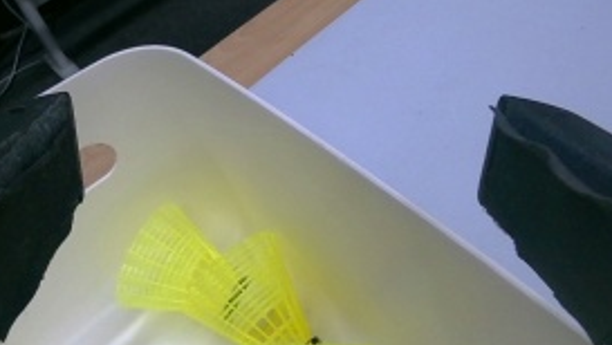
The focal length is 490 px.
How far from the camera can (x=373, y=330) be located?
0.781 ft

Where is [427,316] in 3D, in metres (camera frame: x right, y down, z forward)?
(0.043, 0.051, 0.184)

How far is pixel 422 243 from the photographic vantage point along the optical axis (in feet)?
0.501

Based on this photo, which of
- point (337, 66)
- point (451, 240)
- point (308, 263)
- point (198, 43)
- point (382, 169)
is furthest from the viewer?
point (198, 43)

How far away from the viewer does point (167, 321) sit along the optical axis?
0.949ft

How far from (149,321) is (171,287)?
4.6 cm

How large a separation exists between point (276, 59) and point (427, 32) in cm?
13.5

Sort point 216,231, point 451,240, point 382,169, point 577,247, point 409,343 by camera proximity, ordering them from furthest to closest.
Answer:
point 382,169 > point 216,231 > point 409,343 > point 451,240 > point 577,247

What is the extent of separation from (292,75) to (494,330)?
300mm

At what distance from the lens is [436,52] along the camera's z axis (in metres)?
0.406

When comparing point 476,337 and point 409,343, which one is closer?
point 476,337

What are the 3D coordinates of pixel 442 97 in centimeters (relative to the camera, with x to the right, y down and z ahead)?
(10.1, -5.7, 37.4)

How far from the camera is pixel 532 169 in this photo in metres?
0.088

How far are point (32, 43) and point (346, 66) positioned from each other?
1.738 meters

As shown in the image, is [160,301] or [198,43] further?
[198,43]

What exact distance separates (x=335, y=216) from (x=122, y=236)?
0.464ft

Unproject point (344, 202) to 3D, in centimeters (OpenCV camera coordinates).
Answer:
(1.3, 1.1, 17.9)

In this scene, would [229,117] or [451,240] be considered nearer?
[451,240]

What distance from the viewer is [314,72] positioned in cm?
41.3

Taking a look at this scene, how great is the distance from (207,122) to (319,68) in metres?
0.196

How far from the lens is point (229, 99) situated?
0.201 m

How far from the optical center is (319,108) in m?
0.386

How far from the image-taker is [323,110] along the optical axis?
383 mm
